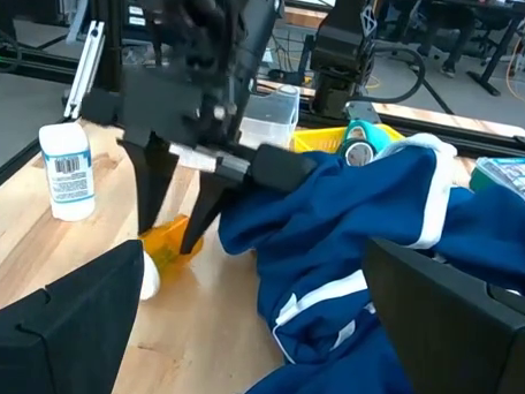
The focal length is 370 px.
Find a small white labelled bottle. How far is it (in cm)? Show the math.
Location: (63, 139)
Edge pixels: (60, 123), (78, 220)
Size in pixels = sqrt((78 - 60)^2 + (220 - 123)^2) = 99 px
Physical size ≈ 9.2 cm
Distance from the camera = focal length * physical size / size in pixels = 370 * 9.2 / 99 = 34.4 cm
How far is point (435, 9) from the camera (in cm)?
350.4
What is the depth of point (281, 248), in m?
0.241
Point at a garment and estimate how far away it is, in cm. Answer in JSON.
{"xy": [392, 199], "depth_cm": 20.8}
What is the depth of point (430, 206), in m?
0.198
